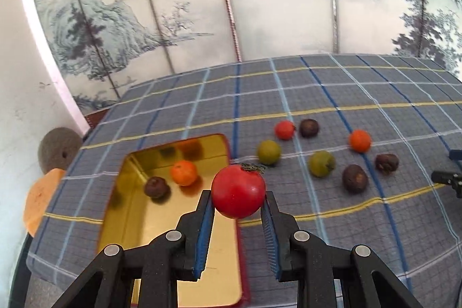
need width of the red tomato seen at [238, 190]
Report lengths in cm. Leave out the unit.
3.0
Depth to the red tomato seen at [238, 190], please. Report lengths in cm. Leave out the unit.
10.6
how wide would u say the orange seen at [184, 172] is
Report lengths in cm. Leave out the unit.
3.9
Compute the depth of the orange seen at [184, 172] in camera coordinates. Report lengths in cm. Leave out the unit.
29.1
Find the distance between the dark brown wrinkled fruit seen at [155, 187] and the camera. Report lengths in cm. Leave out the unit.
29.0
